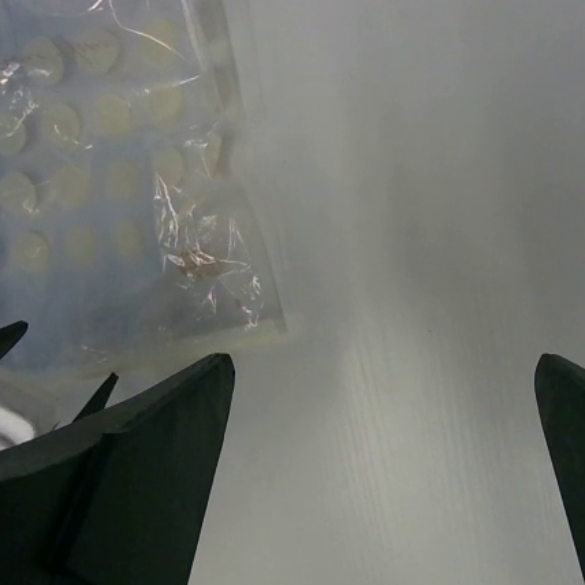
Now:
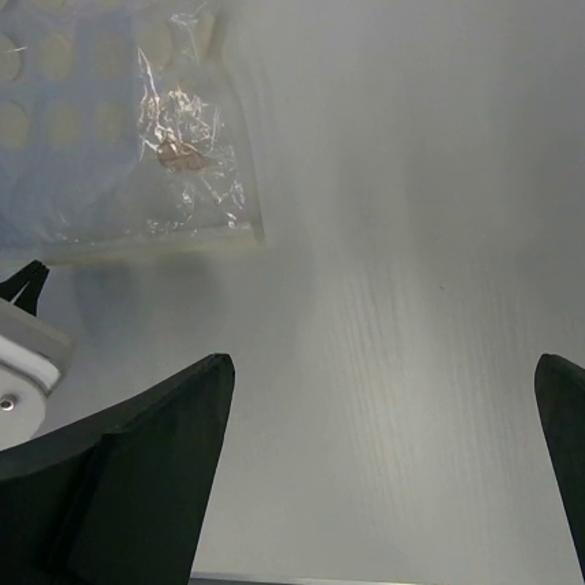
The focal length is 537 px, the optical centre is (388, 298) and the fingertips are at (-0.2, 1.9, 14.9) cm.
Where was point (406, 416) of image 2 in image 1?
[399, 452]
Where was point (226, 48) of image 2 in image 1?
[234, 163]
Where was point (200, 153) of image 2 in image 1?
[218, 260]
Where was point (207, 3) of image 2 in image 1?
[214, 128]
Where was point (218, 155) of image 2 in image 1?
[235, 259]
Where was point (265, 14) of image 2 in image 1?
[270, 133]
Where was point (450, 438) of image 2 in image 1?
[441, 471]
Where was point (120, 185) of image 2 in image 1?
[144, 297]
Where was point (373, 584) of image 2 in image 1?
out of view
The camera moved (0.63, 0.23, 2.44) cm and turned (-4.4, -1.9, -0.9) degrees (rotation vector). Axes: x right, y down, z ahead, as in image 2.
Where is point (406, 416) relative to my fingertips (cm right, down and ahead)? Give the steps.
In image 1: (399, 452)
Lens distortion: small
With the camera's turn undone = (399, 452) rotated by (4.4, 1.9, 0.9) degrees = (414, 409)
Parallax in x = 414 − 406 = 8 px, too small to triangulate
Estimated depth ≈ 29.8 cm
Right of the camera = (x − centre x) × depth / focal length = (406 − 388) × 29.8 / 537 = 1.0 cm
Down from the camera = (y − centre y) × depth / focal length = (416 − 298) × 29.8 / 537 = 6.5 cm
From the fingertips = (right, down, depth) − fingertips = (1.0, 6.5, 29.8) − (-0.2, 1.9, 14.9) = (1.2, 4.6, 14.9) cm
Between the fingers? no
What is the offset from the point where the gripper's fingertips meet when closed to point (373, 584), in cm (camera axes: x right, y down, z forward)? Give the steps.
In image 1: out of view, so can't triangulate
Estimated depth ≈ 31.9 cm
Right of the camera = (x − centre x) × depth / focal length = (373 − 388) × 31.9 / 537 = -0.9 cm
Down from the camera = (y − centre y) × depth / focal length = (584 − 298) × 31.9 / 537 = 17.0 cm
From the fingertips = (right, down, depth) − fingertips = (-0.9, 17.0, 31.9) − (-0.2, 1.9, 14.9) = (-0.7, 15.1, 17.0) cm
Between the fingers? no
